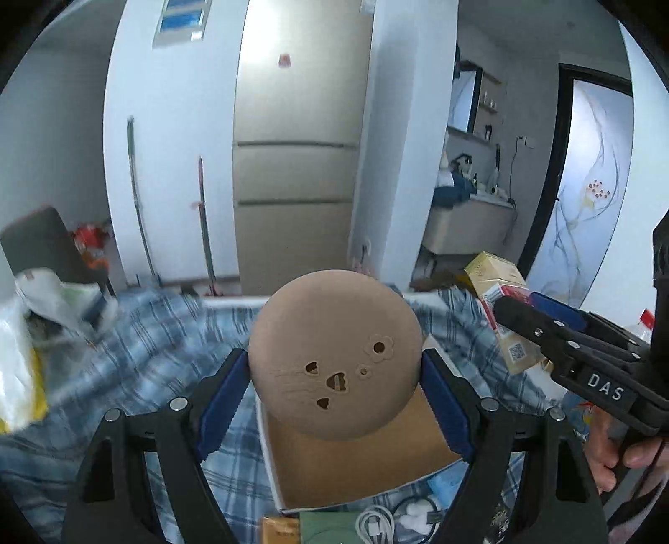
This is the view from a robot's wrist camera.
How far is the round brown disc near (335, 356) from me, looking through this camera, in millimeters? 100
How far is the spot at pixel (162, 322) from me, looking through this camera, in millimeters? 326
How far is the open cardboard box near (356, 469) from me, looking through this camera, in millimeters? 212
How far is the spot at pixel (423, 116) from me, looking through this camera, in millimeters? 1020
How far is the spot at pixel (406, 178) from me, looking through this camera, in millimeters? 1193
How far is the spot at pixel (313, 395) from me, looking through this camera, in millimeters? 96
